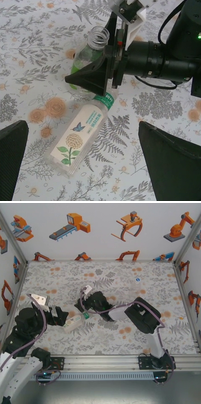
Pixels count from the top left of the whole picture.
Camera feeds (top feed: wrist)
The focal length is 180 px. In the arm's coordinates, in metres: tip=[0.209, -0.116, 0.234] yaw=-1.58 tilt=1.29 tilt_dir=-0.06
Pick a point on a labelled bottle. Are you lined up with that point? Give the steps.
Labelled bottle: at (78, 142)
Where the gripper would land, going straight down: (65, 151)
Offset right in the picture ≈ 0.020 m
Offset up in the picture ≈ 0.015 m
Picture right, in the arm's axes = (cos(yaw), sin(yaw)) = (cos(-1.58), sin(-1.58)) = (-0.009, -1.000)
Picture up, in the arm's axes = (-sin(yaw), cos(yaw)) = (1.000, -0.009)
Move = offset right × picture right + offset up × picture up = 0.020 × (-0.009, -1.000) + 0.015 × (1.000, -0.009) = (0.015, -0.020) m
Target = tip + move = (0.209, -0.116) + (0.015, -0.020) = (0.224, -0.136) m
Length of the move = √(0.015² + (-0.020)²) = 0.025 m
Lined up (within 0.02 m)? 0.025 ≥ 0.02, so no
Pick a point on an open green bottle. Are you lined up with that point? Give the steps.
Open green bottle: at (85, 58)
Where the gripper would land, going straight down: (65, 151)
Offset right in the picture ≈ 0.025 m
Offset up in the picture ≈ 0.157 m
Picture right, in the arm's axes = (cos(yaw), sin(yaw)) = (cos(-1.58), sin(-1.58)) = (-0.009, -1.000)
Picture up, in the arm's axes = (-sin(yaw), cos(yaw)) = (1.000, -0.009)
Move = offset right × picture right + offset up × picture up = 0.025 × (-0.009, -1.000) + 0.157 × (1.000, -0.009) = (0.157, -0.026) m
Target = tip + move = (0.209, -0.116) + (0.157, -0.026) = (0.366, -0.142) m
Length of the move = √(0.157² + (-0.026)²) = 0.159 m
Lined up (within 0.02 m)? 0.159 ≥ 0.02, so no
